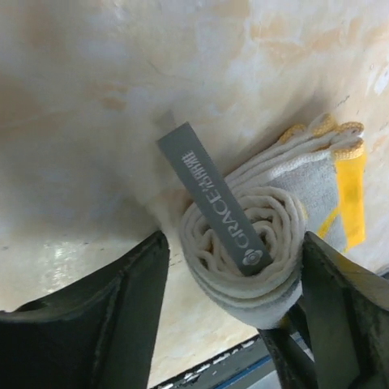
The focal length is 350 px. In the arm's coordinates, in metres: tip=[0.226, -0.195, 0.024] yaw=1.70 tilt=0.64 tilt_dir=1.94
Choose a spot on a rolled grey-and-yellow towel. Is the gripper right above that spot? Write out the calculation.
Rolled grey-and-yellow towel: at (288, 174)
Going straight down, the gripper lands at: (207, 214)
Error right in the picture ≈ 0.032 m
Error up in the picture ≈ 0.020 m
Picture right, in the arm's axes = (cos(yaw), sin(yaw)) = (cos(1.70), sin(1.70)) = (-0.129, 0.992)
Picture up, in the arm's axes = (-sin(yaw), cos(yaw)) = (-0.992, -0.129)
Move = error right × picture right + error up × picture up = 0.032 × (-0.129, 0.992) + 0.020 × (-0.992, -0.129) = (-0.024, 0.029) m
New position = tip + move = (0.226, -0.195) + (-0.024, 0.029) = (0.202, -0.166) m
Length of the move = √((-0.024)² + 0.029²) = 0.038 m
Lined up (within 0.02 m)? 0.038 ≥ 0.02, so no
